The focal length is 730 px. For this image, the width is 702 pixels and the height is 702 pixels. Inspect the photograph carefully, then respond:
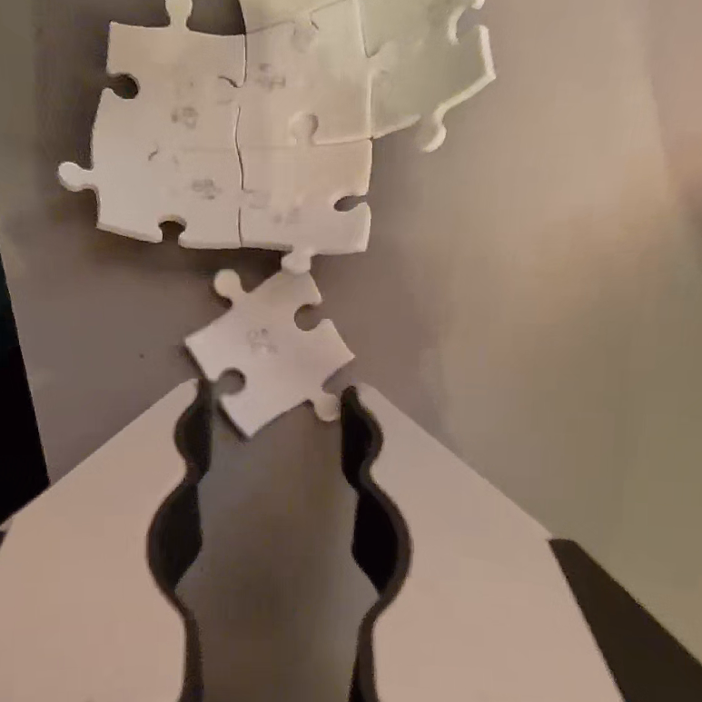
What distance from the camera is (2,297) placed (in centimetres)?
25.4

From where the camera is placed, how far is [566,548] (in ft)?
0.30

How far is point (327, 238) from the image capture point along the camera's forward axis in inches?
6.31

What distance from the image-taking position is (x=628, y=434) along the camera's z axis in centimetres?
16.6

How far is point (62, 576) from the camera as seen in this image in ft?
0.26

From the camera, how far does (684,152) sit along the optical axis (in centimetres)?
18.1

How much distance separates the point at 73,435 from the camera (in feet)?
0.49
